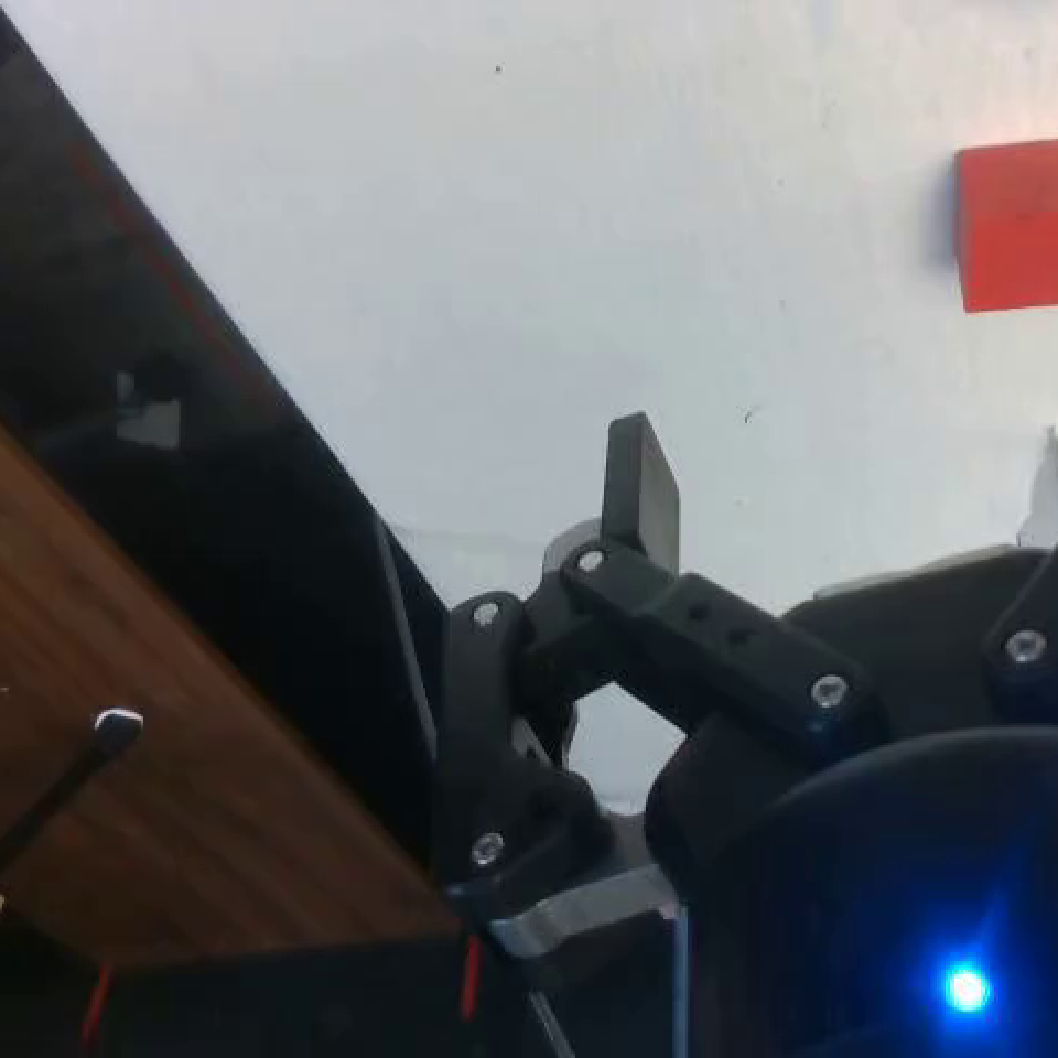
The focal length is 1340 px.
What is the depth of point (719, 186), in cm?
59.1
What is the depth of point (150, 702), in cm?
96.6
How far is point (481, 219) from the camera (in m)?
0.61
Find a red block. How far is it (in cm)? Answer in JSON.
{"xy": [1023, 192], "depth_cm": 55.1}
